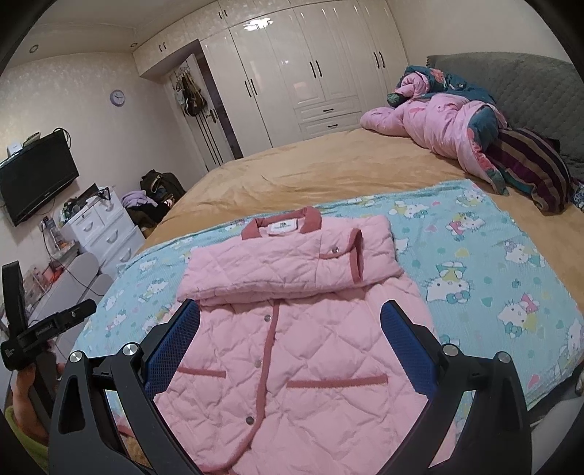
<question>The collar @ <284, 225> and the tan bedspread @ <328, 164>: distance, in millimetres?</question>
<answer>They're about 565 millimetres apart.</answer>
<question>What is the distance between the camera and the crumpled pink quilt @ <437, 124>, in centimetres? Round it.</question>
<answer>It's about 70 centimetres away.</answer>
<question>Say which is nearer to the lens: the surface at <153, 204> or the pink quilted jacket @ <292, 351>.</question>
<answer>The pink quilted jacket @ <292, 351> is closer to the camera.</answer>
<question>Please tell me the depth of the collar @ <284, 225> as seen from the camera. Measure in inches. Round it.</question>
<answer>It's roughly 26 inches from the lens.</answer>
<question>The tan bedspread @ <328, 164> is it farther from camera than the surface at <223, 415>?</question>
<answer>yes</answer>
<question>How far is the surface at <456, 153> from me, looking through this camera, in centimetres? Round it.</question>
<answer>I'd say 66 centimetres.</answer>
